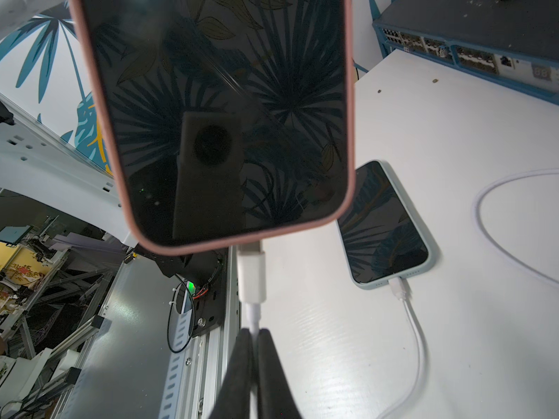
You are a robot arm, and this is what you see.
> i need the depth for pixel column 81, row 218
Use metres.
Roughly 0.281 metres.
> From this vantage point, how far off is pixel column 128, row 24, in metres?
Roughly 0.054 metres.
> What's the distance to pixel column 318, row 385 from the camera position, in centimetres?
Roughly 22.2 centimetres.
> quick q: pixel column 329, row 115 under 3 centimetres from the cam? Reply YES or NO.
NO.
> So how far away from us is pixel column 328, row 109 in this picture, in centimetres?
Roughly 7.4 centimetres.
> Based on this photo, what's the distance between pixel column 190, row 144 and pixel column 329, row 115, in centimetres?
Roughly 4.3 centimetres.
